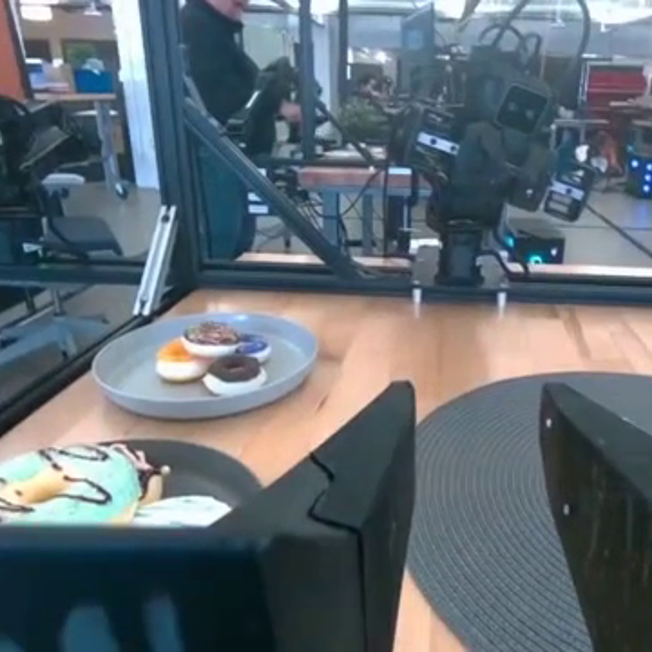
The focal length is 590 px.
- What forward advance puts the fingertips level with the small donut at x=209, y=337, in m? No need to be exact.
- about 0.38 metres
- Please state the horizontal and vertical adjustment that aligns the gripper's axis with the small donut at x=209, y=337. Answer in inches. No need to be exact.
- 7 inches to the left, then 5 inches down
